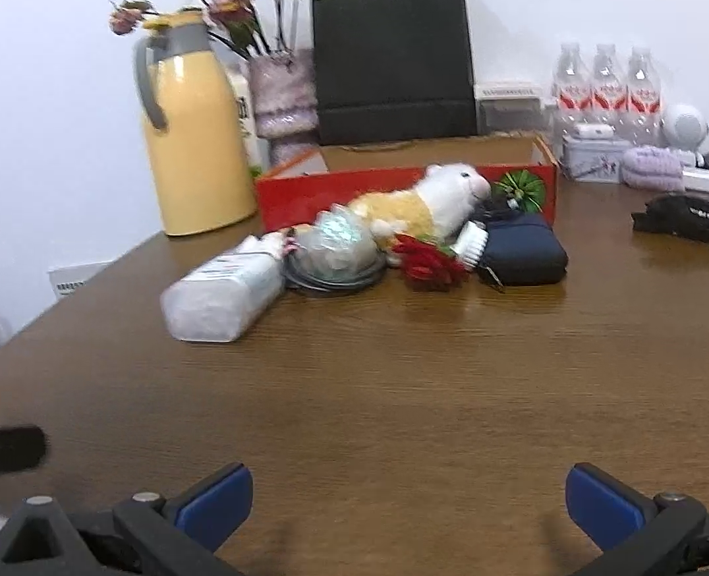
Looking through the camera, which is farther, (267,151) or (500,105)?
(267,151)

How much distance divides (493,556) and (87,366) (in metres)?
0.34

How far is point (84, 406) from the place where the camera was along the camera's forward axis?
304 mm

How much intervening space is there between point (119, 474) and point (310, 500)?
0.12m

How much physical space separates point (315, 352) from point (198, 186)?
0.40 m

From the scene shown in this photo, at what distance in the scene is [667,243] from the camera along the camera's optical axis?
0.42 meters

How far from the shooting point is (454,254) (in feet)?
1.21

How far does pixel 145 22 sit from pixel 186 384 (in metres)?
0.50

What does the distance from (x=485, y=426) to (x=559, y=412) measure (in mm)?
40

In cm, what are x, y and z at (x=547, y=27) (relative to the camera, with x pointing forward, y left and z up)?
(69.7, -30.3, 44.8)

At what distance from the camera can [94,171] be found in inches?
42.57

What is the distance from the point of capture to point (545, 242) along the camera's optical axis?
374 mm

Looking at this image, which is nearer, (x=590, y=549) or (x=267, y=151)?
(x=590, y=549)

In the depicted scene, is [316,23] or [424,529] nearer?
[424,529]

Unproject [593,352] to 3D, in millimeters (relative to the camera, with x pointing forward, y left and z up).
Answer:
(272, -145, -37)

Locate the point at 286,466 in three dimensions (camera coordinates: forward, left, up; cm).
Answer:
(22.8, 3.5, -8.6)

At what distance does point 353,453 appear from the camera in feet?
0.76

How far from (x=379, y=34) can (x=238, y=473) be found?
2.381 feet

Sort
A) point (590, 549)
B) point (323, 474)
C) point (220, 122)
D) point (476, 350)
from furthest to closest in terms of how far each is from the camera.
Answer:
point (220, 122) → point (476, 350) → point (323, 474) → point (590, 549)

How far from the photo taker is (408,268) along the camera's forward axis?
376 mm

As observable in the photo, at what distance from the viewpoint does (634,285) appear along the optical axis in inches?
13.61

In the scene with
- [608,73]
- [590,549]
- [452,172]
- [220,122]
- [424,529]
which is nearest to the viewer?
[590,549]

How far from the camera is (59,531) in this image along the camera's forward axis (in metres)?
0.07
